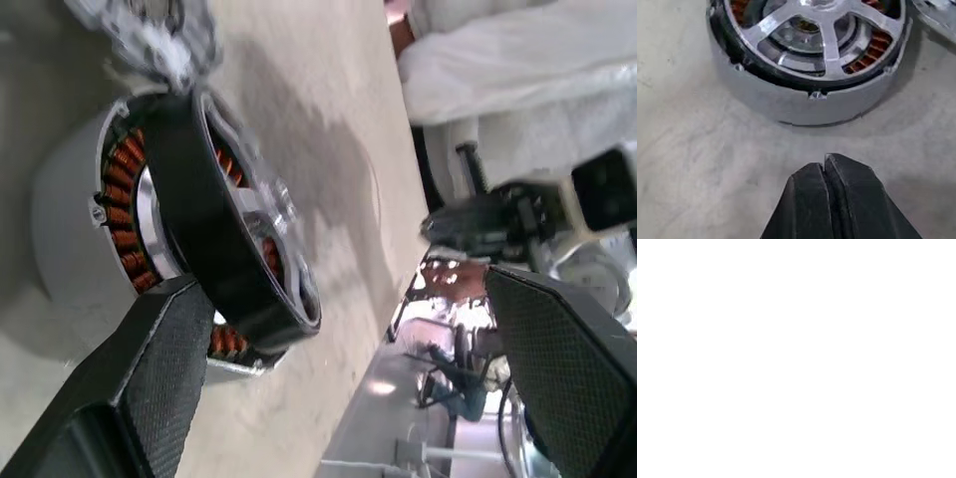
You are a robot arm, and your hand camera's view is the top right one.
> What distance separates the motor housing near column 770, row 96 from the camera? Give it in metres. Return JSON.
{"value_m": 0.18}
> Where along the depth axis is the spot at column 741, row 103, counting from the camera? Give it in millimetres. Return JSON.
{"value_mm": 203}
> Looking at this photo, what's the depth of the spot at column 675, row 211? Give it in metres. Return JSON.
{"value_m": 0.18}
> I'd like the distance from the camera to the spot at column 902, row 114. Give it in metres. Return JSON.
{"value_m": 0.19}
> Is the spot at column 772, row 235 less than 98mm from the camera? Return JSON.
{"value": true}
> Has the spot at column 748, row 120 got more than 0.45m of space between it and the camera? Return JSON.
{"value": false}
